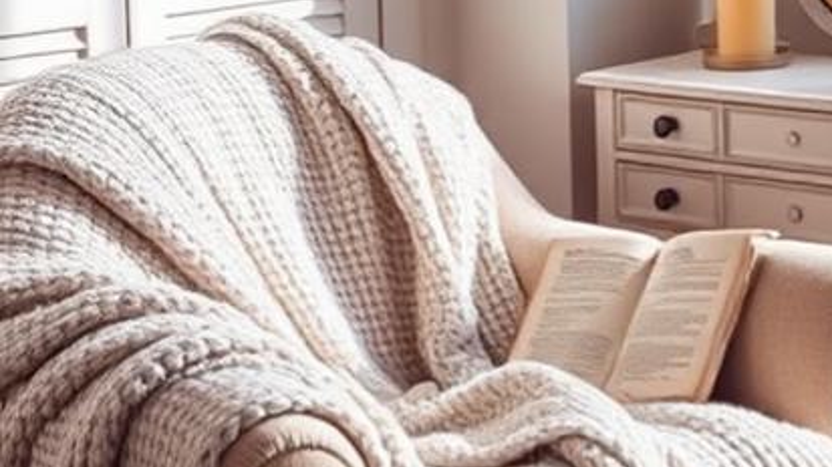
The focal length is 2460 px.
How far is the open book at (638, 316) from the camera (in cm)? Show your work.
Edge pixels: (524, 316), (740, 316)
Physical size ≈ 28.2 cm
Apparent size = 740 - 524 = 216 px
Depth = focal length * physical size / apparent size = 2460 * 28.2 / 216 = 321.2 cm
